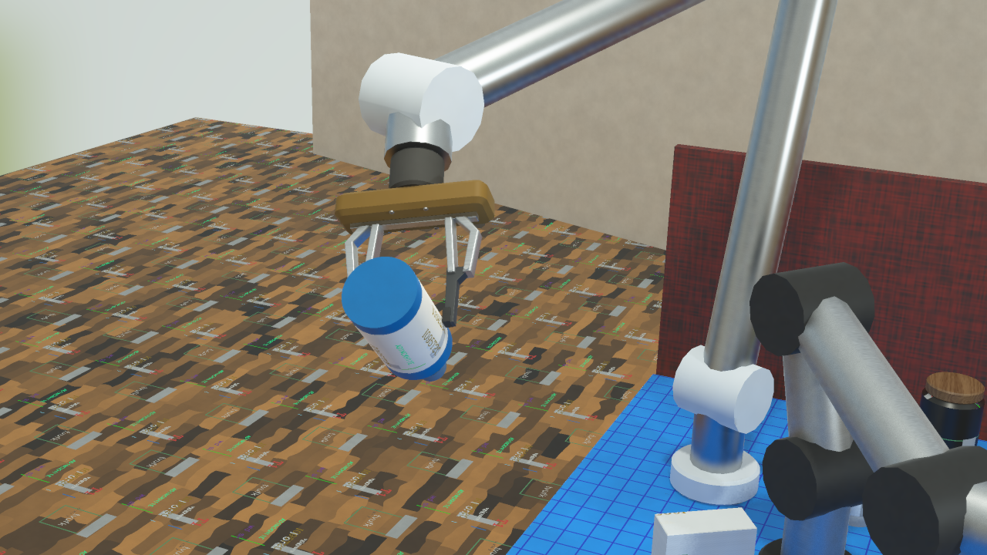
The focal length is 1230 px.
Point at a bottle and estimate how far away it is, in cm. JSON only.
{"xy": [398, 318], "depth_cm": 104.7}
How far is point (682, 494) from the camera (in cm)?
158.8
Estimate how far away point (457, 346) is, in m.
4.10
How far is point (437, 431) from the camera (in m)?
3.52
